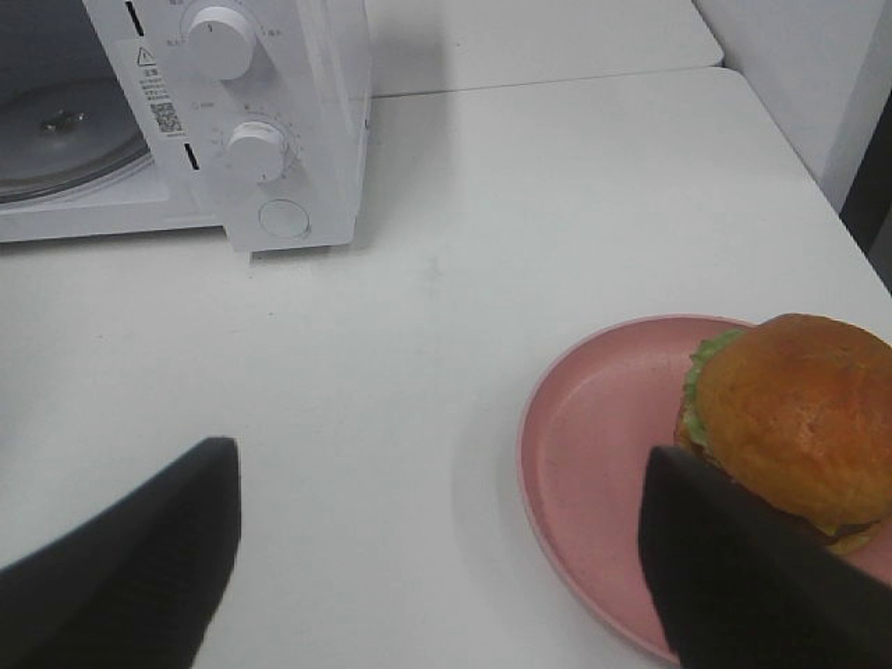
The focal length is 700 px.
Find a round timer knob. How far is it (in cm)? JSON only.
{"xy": [258, 147], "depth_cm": 43.8}
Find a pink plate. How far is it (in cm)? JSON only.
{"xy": [605, 403], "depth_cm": 41.3}
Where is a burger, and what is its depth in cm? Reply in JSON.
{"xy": [788, 396], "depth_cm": 29.1}
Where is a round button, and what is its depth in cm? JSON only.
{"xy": [220, 38], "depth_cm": 38.7}
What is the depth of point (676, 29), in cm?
72.4
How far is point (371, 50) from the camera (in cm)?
74.4
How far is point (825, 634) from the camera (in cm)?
7.2
